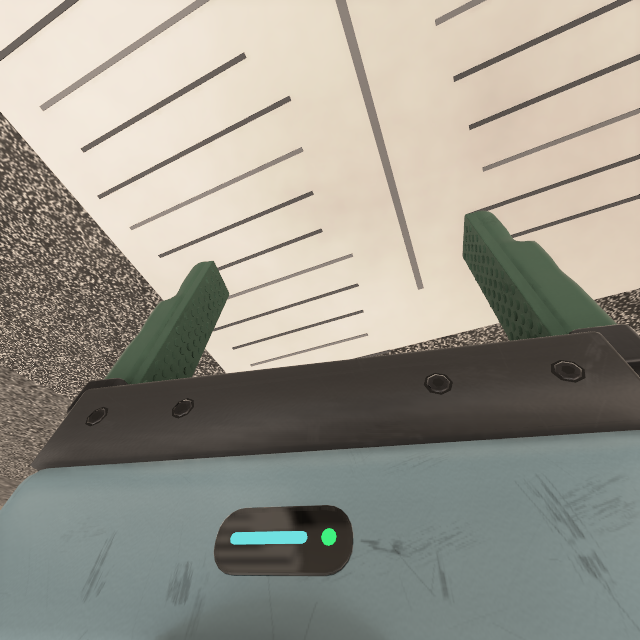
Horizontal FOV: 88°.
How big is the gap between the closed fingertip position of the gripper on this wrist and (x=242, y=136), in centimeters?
8.7

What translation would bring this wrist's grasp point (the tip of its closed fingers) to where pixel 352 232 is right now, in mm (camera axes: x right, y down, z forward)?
(14, -26, 55)

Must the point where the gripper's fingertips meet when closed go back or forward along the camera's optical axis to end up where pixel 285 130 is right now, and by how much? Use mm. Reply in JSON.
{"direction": "forward", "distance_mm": 22}

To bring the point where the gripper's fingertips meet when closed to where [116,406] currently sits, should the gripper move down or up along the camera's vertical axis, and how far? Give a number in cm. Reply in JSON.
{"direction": "down", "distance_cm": 4.7}

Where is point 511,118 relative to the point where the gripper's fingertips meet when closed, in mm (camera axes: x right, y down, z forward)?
(88, -71, 12)

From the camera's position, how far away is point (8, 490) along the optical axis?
0.504m

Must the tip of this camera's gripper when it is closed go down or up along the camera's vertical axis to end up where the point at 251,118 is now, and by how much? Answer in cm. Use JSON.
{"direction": "up", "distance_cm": 7.5}

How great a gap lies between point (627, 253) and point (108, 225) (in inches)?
12.81

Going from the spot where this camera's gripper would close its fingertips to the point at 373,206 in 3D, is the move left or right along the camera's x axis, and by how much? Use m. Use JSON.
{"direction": "right", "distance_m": 0.025}

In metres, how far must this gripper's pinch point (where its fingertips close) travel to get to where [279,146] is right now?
0.075

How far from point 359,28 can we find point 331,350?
198 mm

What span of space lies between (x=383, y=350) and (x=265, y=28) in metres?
0.210

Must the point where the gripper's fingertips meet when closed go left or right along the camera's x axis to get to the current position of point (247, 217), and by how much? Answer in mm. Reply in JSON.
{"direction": "left", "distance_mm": 51}

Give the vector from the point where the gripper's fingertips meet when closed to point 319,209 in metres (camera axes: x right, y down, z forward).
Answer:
(-0.007, -0.038, 0.047)

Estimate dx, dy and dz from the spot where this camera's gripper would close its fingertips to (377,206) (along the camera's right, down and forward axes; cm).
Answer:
(2.7, -3.8, 4.4)

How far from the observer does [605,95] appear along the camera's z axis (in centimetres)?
15.5

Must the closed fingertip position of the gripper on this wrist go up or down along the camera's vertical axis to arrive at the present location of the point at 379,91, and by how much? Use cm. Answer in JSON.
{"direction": "up", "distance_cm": 8.2}

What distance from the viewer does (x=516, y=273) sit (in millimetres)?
98

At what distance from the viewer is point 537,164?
175mm

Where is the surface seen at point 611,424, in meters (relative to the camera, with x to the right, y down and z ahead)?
(0.041, 0.015, 0.047)
